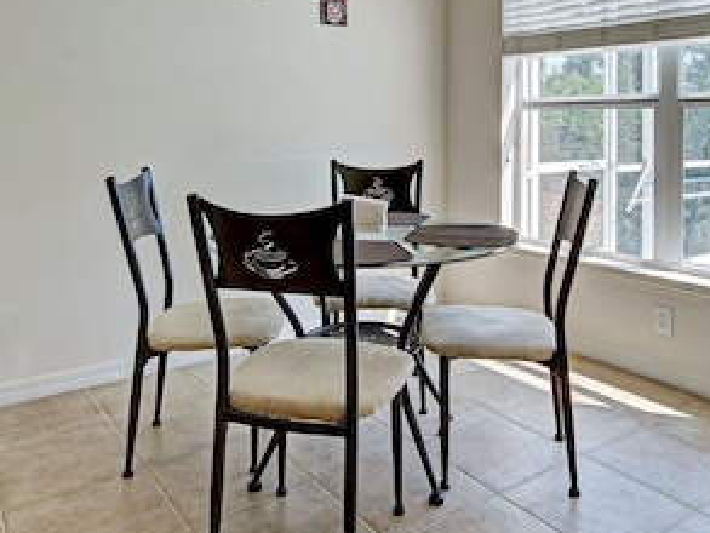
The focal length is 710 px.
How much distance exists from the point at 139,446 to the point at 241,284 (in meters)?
1.22

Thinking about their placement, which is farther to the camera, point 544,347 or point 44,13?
point 44,13

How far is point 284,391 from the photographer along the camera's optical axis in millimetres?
1907

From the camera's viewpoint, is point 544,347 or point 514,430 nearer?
point 544,347

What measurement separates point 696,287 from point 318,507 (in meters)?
1.84

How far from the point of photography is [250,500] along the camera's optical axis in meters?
2.37

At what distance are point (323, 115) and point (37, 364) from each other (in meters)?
1.78

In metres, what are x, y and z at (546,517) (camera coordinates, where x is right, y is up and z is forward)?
(0.58, -0.74, 2.22)

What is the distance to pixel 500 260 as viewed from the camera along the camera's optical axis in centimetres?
404

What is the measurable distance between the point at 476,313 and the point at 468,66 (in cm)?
198

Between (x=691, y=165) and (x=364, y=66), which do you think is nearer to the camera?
(x=691, y=165)

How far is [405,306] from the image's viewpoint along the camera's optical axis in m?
2.93

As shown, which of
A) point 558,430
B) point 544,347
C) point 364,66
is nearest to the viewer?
point 544,347

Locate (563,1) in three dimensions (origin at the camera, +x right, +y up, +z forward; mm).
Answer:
(1059, 1348, 3420)

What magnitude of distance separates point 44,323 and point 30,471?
76cm

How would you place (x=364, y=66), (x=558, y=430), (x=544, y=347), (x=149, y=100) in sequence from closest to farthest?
(x=544, y=347) < (x=558, y=430) < (x=149, y=100) < (x=364, y=66)

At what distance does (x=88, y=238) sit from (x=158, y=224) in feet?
2.04

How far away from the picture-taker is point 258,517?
228cm

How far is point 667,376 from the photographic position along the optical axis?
3.19 metres

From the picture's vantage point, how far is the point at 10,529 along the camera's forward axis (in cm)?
225

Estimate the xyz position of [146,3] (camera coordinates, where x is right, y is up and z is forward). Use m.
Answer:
(-0.94, 1.19, 3.13)

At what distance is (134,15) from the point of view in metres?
3.11

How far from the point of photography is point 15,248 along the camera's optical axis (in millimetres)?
3033
